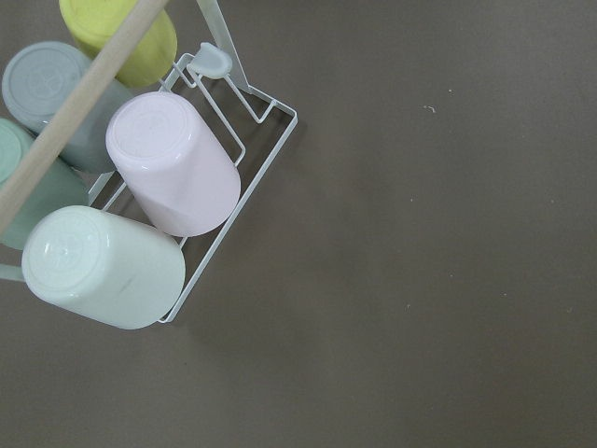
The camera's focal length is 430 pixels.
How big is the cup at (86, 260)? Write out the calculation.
Real span ≈ 9.9 cm
Endpoints: (28, 240), (179, 292)
Span in the image = √((179 − 28)² + (292 − 240)²) = 160 px
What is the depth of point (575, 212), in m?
0.389
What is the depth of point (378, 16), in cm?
43.8
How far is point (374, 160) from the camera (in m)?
0.410
